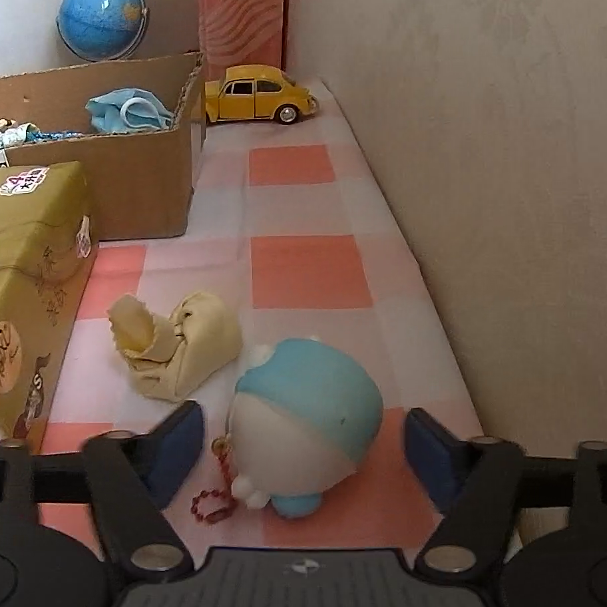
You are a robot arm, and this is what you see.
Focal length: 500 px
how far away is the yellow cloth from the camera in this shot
Depth: 171 millimeters.

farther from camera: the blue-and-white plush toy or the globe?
The globe, I'd say.

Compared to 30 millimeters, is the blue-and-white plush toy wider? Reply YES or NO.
YES

